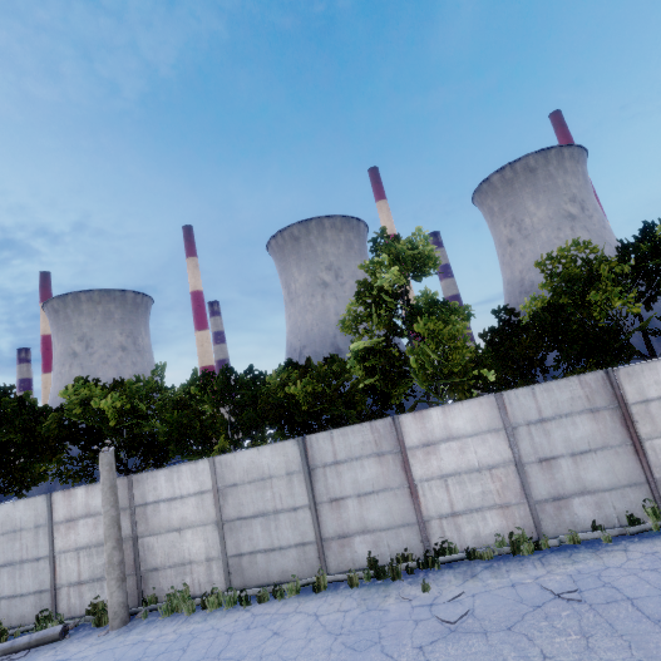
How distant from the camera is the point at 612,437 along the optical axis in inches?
399

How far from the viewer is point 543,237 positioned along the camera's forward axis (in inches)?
2964

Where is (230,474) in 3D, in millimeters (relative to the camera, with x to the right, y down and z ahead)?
(-2979, 4322, 12538)

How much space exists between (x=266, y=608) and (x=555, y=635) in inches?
264

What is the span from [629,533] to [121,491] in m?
14.2

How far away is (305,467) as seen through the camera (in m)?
12.0

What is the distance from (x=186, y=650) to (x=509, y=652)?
22.8 feet

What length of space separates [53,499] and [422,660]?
1264 cm

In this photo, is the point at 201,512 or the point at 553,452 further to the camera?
the point at 201,512

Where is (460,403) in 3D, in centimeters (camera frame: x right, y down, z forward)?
(370, 204, 1126)

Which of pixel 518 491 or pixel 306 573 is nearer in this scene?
pixel 518 491

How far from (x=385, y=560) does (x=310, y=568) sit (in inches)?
84.1

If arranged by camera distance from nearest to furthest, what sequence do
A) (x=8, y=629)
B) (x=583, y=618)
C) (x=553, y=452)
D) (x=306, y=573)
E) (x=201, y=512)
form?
(x=583, y=618)
(x=553, y=452)
(x=306, y=573)
(x=201, y=512)
(x=8, y=629)

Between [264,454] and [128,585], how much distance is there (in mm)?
5702

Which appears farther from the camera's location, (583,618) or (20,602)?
(20,602)

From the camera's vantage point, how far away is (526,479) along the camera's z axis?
414 inches

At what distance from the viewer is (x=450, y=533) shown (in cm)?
1082

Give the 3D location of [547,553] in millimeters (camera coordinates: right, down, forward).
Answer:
(5134, 5243, 9519)

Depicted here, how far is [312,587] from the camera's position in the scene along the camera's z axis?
10.6m

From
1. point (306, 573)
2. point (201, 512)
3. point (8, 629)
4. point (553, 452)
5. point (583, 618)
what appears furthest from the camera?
point (8, 629)

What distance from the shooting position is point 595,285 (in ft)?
60.6

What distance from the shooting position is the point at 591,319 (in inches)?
719

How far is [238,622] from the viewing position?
1012 cm
